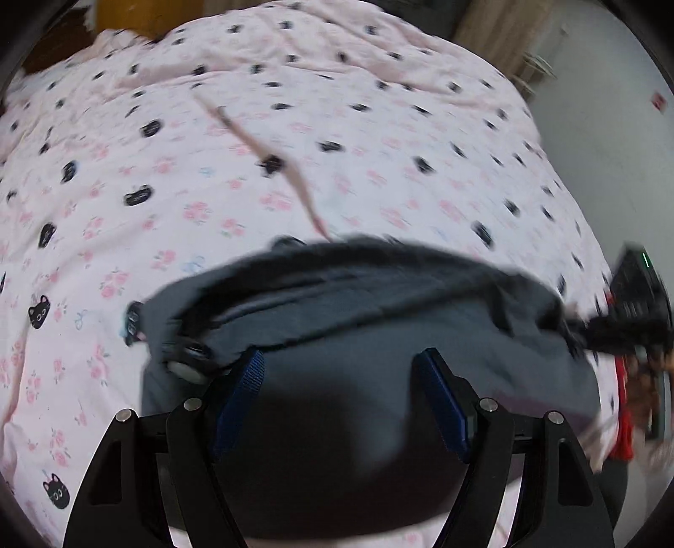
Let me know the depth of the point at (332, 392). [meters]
~0.12 meters
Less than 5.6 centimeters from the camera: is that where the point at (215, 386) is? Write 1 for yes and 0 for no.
0
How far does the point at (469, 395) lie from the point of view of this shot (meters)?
~0.08 meters
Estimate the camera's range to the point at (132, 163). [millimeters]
~197 millimeters
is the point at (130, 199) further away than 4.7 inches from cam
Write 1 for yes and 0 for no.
1
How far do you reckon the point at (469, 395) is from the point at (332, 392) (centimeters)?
~6 centimeters
